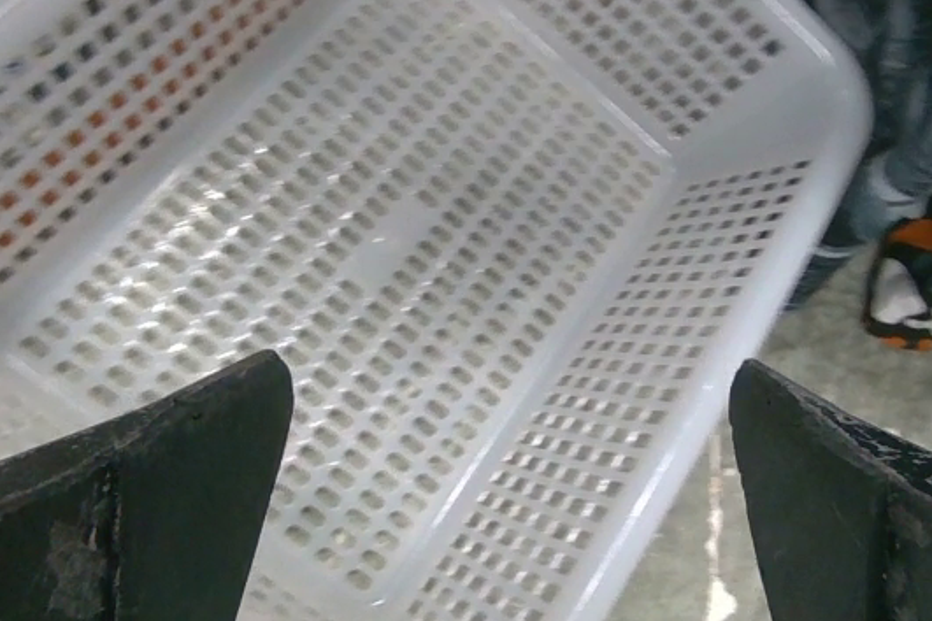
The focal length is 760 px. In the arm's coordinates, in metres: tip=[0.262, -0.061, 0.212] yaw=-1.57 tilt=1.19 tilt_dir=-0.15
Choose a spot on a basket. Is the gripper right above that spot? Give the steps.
Basket: pixel (402, 116)
Where the gripper would land: (358, 432)
Offset right in the image ~ 0.008 m
Offset up in the image ~ 0.150 m
Image right, in the arm's axes = (cos(yaw), sin(yaw)) = (cos(-1.57), sin(-1.57)) = (0.001, -1.000)
Image up, in the arm's axes = (-sin(yaw), cos(yaw)) = (1.000, 0.001)
Move = offset right * image right + offset up * image up = 0.008 * (0.001, -1.000) + 0.150 * (1.000, 0.001) = (0.150, -0.008) m
New position = tip + move = (0.262, -0.061) + (0.150, -0.008) = (0.412, -0.069) m
Distance to move = sqrt(0.150**2 + (-0.008)**2) = 0.150 m
Lined up (within 0.02 m)? 0.150 >= 0.02, so no
